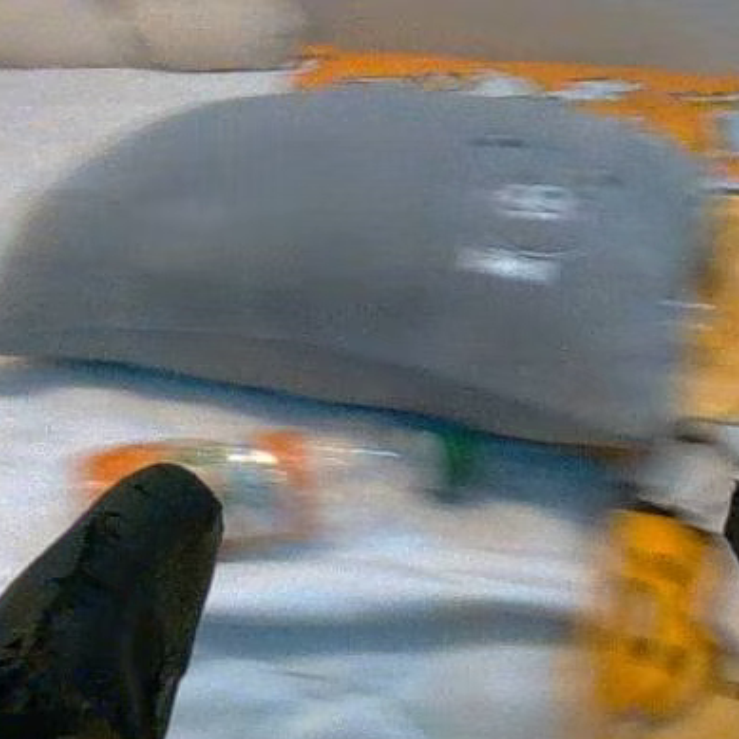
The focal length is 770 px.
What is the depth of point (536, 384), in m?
0.343
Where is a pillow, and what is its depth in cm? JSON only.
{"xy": [443, 255], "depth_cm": 35.2}
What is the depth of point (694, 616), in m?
0.300
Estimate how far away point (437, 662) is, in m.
0.339
